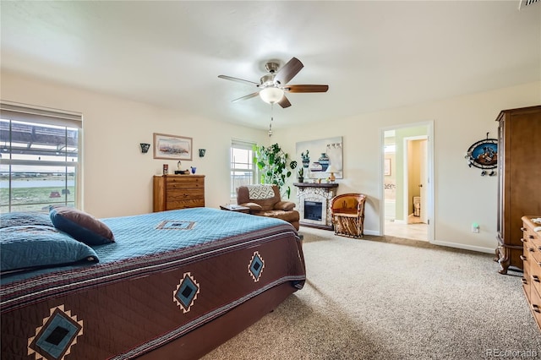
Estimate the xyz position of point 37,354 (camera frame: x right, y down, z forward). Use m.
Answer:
(-0.89, 0.67, 0.85)

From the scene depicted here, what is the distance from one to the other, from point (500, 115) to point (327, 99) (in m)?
2.20

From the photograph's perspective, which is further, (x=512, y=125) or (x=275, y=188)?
(x=275, y=188)

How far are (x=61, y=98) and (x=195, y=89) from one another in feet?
6.19

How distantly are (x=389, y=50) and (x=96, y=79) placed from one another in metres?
3.58

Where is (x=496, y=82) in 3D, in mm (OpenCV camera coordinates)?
(3133, -1353, 3090)

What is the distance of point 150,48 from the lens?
227cm

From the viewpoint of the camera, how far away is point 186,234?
166 centimetres

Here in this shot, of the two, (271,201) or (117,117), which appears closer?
(117,117)

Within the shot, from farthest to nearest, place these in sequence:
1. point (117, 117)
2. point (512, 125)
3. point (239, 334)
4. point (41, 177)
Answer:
point (117, 117)
point (41, 177)
point (512, 125)
point (239, 334)

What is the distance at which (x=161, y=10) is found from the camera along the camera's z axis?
1.77 meters

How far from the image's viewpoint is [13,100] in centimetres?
286

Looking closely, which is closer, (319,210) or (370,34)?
(370,34)

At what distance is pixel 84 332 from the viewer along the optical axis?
37.7 inches

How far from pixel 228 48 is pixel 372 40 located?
1405 mm

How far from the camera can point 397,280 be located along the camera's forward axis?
2.46m

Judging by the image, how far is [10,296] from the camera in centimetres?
82

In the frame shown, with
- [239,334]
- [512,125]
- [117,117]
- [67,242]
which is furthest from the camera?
[117,117]

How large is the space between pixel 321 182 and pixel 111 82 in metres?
4.31

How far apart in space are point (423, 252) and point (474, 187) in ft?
4.35

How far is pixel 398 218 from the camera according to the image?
604 cm

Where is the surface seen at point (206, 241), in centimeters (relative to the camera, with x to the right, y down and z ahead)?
(-44, 42, 152)

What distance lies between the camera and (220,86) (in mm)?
3217
